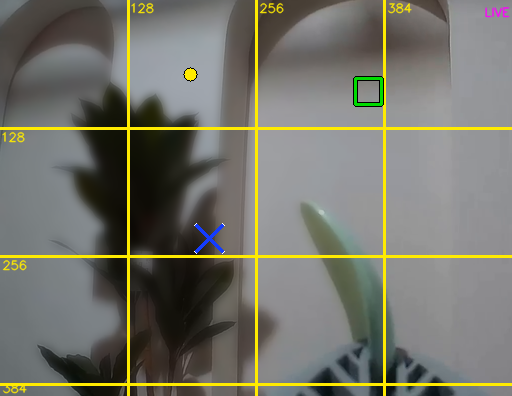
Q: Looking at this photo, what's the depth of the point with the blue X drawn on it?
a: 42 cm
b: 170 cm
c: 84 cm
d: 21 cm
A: b
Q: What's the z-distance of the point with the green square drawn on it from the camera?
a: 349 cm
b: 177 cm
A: b
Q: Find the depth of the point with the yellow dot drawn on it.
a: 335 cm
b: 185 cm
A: b
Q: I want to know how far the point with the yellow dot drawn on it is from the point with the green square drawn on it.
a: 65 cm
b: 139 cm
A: a
